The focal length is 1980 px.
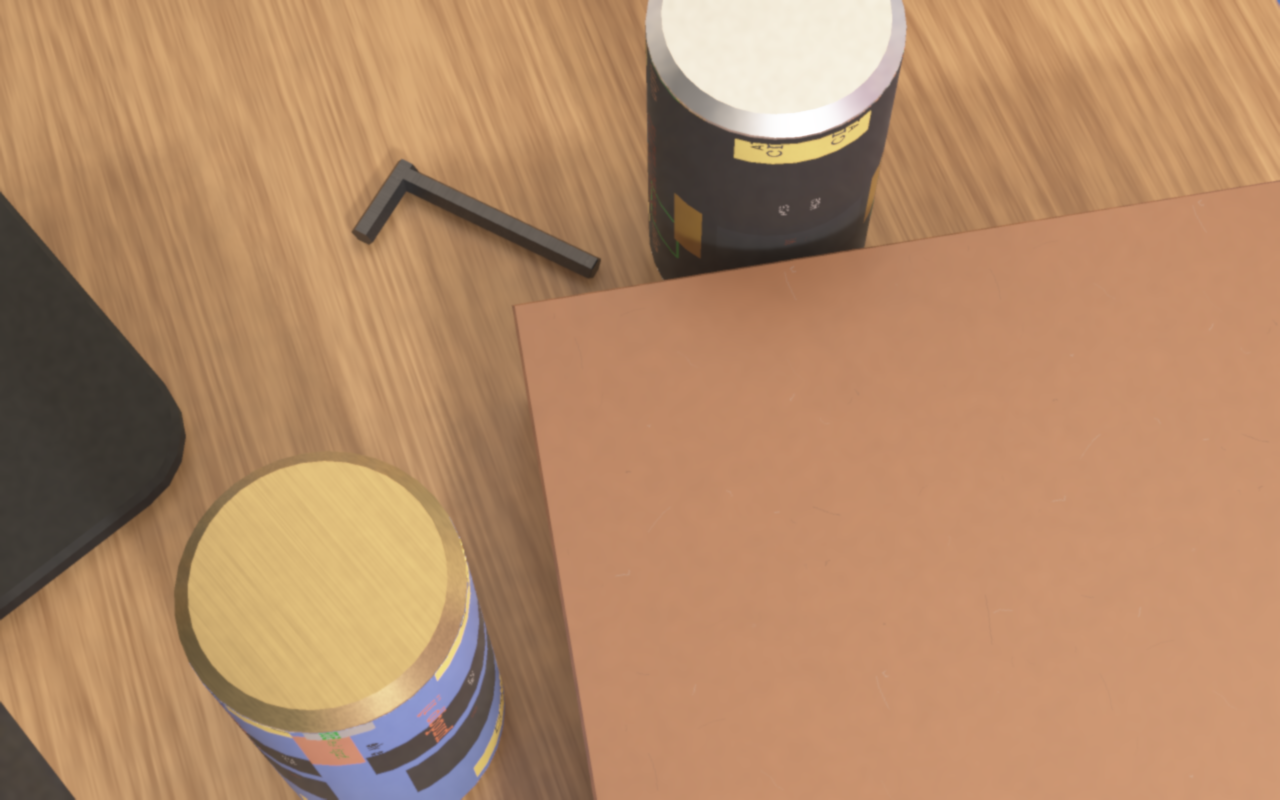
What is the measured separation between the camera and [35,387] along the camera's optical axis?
58.4 centimetres

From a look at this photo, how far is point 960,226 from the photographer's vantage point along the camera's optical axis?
2.009 feet

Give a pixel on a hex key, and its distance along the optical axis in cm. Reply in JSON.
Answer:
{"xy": [470, 212], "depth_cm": 60.9}

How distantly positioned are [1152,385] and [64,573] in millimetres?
310

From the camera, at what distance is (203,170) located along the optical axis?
62.3 centimetres

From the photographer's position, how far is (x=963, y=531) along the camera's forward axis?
507 mm

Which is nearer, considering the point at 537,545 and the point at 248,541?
the point at 248,541

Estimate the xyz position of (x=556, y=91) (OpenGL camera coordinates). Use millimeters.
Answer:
(-27, 98, -633)

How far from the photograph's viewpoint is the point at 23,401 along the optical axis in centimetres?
58.2

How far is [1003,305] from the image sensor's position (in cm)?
53.2

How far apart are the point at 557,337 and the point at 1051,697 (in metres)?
0.16

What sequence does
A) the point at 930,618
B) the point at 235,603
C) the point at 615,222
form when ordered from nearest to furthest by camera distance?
the point at 235,603
the point at 930,618
the point at 615,222

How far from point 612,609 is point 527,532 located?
8.1 cm

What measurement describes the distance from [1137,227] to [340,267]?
0.780ft

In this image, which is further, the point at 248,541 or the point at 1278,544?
the point at 1278,544

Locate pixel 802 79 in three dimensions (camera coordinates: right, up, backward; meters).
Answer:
(0.040, 0.079, -0.492)

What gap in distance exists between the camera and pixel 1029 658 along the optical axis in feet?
1.62

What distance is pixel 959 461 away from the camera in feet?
1.69
